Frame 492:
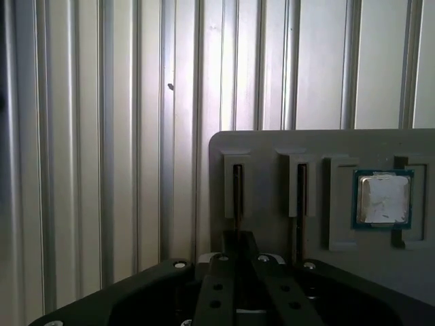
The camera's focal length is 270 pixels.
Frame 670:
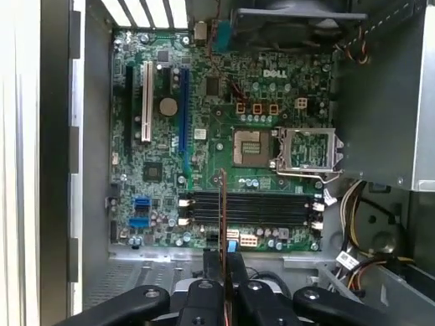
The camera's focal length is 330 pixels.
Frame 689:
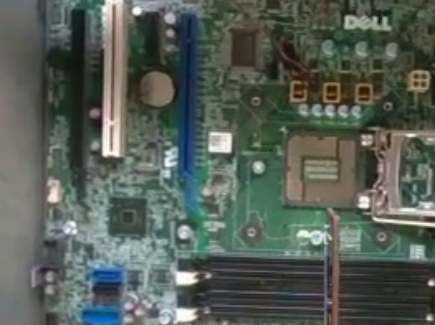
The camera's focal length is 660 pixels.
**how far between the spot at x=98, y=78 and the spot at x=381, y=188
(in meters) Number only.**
0.171

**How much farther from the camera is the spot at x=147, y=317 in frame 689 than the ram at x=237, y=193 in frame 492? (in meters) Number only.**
0.234

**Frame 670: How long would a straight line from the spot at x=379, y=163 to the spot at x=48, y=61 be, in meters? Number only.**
0.269

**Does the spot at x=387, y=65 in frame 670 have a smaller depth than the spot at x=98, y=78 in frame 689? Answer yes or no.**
yes

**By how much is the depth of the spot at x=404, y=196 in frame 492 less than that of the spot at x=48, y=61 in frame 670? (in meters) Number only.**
0.050

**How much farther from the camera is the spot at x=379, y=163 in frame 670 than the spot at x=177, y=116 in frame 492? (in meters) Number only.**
0.114

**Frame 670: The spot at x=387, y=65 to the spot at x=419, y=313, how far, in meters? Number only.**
0.209

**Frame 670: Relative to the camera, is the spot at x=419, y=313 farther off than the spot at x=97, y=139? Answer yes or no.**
no

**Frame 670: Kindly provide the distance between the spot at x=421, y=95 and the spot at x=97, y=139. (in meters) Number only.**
0.282

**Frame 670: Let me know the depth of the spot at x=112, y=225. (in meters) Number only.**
0.373

